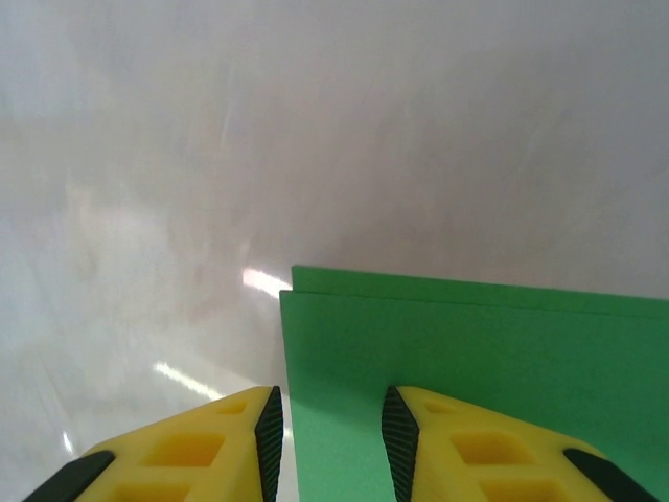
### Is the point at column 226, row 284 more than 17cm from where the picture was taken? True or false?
false

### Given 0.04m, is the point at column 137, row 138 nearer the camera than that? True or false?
false

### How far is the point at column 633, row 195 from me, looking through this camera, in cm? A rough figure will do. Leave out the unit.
7

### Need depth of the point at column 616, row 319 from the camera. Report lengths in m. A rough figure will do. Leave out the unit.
0.07

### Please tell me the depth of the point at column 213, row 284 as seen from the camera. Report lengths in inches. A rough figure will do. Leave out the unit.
4

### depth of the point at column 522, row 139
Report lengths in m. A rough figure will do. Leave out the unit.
0.07

